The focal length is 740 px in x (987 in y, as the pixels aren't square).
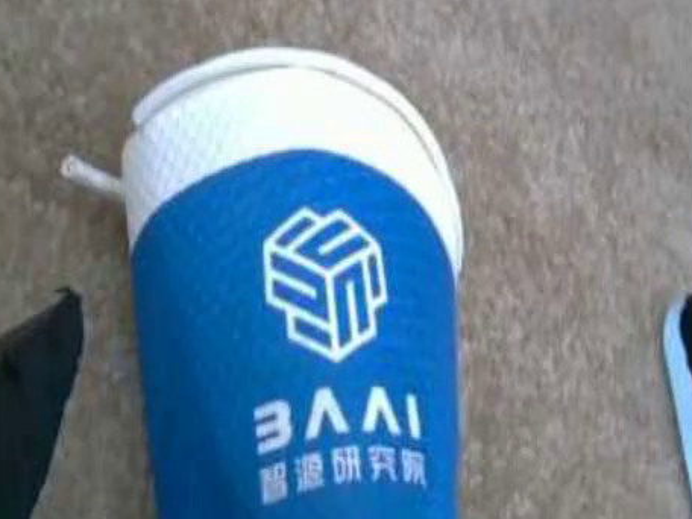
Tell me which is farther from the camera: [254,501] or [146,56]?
[146,56]

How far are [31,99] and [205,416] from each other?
0.302 feet

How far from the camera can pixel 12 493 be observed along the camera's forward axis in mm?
95

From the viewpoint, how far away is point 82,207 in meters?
0.20

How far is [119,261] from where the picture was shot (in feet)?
0.66

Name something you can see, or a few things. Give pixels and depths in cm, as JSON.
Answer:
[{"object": "cup", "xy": [310, 419], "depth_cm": 15.8}]

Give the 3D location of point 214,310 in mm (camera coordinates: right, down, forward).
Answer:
(-30, 9, 168)

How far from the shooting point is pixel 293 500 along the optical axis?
15.4 cm

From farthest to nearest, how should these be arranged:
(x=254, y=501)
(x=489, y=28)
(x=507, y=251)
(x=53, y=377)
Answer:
(x=489, y=28), (x=507, y=251), (x=254, y=501), (x=53, y=377)

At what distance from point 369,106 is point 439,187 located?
0.085 feet

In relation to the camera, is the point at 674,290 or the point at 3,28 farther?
the point at 674,290

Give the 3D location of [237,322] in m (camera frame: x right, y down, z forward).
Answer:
(-0.025, 0.011, 0.165)

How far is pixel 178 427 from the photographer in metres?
0.17

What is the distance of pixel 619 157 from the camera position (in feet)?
1.30

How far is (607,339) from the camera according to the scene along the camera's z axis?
1.070ft

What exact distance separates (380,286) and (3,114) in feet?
0.35

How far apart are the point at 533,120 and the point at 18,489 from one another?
0.30m

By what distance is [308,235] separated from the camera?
17.3 cm
